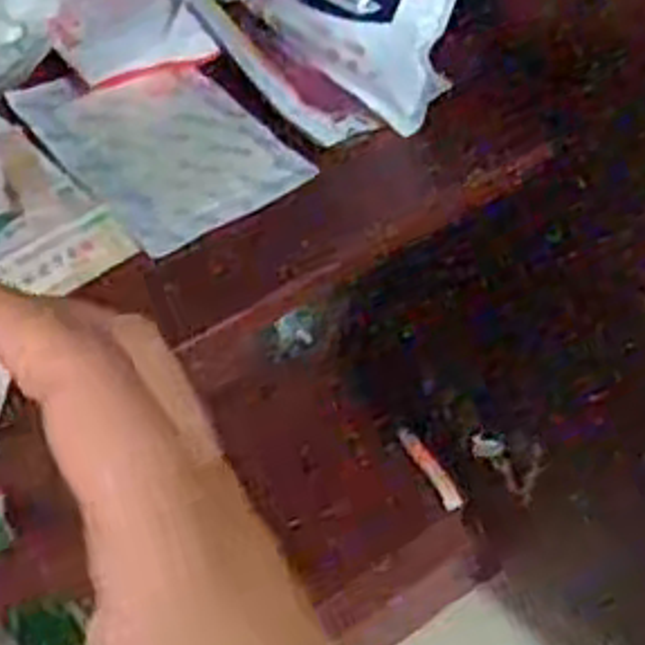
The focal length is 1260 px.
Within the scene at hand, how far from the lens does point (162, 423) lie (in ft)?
0.76

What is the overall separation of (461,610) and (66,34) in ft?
1.76

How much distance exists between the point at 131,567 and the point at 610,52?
43.2 centimetres

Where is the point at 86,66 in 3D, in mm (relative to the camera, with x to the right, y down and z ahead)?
(-122, -133, 642)

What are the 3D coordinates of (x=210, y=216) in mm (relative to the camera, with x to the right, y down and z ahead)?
(-52, -49, 585)

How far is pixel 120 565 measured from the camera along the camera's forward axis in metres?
0.22

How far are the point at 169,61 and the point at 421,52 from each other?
0.430 ft

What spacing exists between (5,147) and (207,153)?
10.1 centimetres

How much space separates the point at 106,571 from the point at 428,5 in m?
0.46

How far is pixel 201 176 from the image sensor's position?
60.2 cm

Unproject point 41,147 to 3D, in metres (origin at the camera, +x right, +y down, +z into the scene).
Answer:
(-0.139, -0.087, 0.615)

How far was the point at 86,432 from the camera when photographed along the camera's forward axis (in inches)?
8.73

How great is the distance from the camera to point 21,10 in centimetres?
65.4

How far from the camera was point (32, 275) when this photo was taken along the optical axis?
567 mm

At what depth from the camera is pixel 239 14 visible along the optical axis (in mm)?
685

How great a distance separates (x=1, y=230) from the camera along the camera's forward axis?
22.62 inches

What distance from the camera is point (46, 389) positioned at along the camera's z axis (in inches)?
8.79

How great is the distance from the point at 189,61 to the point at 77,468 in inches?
18.21
